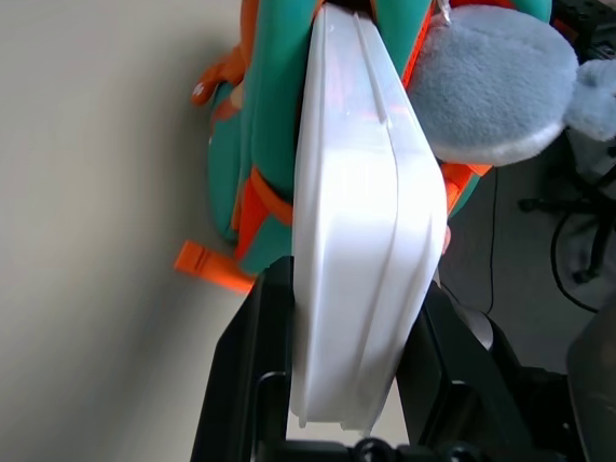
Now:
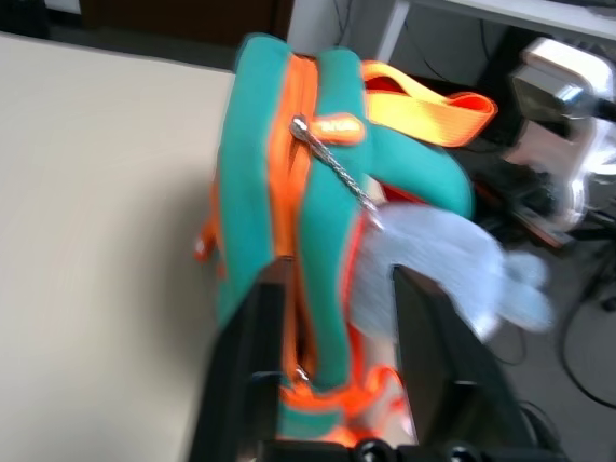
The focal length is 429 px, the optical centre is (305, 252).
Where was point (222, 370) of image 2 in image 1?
on the gripper
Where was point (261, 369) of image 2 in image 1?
on the gripper
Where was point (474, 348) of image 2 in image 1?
on the gripper
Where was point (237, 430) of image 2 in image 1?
on the gripper
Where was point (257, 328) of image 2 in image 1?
on the gripper
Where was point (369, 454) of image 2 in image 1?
on the gripper
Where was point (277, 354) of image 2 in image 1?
on the gripper
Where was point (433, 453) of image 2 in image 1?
on the gripper
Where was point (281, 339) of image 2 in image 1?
on the gripper
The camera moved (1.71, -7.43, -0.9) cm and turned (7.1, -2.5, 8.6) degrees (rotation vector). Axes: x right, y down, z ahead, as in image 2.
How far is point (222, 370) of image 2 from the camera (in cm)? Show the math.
In image 1: it moves with the camera, so can't triangulate
Depth by eye ≈ 8.2 cm
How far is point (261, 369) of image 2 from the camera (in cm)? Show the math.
In image 1: it moves with the camera, so can't triangulate
Depth by eye ≈ 8.2 cm
